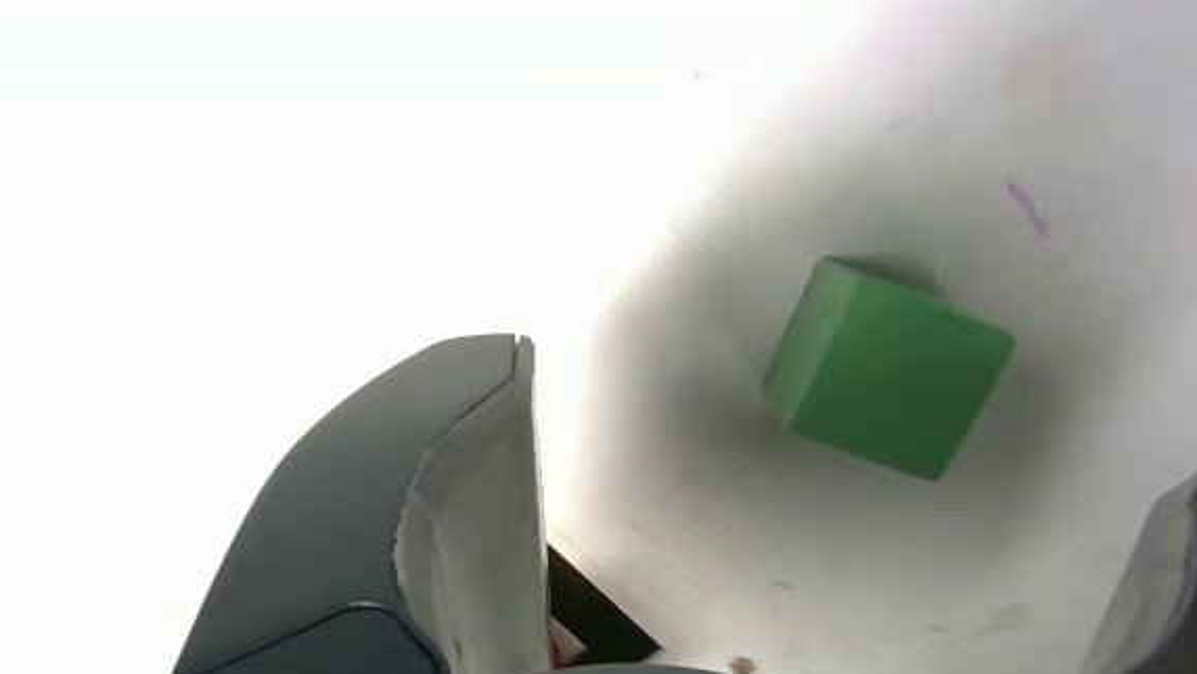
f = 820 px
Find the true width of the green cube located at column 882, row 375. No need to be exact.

5 cm

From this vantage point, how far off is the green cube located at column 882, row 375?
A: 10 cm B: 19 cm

B: 19 cm

